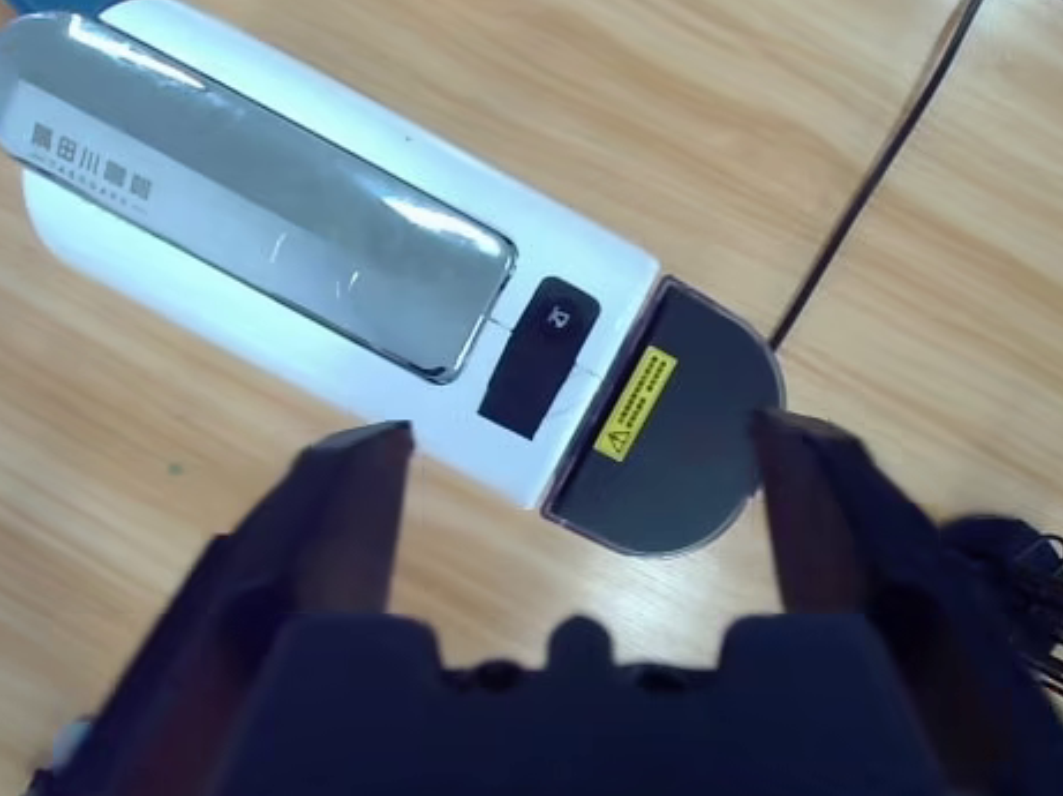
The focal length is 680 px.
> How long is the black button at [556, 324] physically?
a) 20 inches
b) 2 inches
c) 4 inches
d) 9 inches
b
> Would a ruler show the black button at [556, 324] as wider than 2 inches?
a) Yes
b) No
b
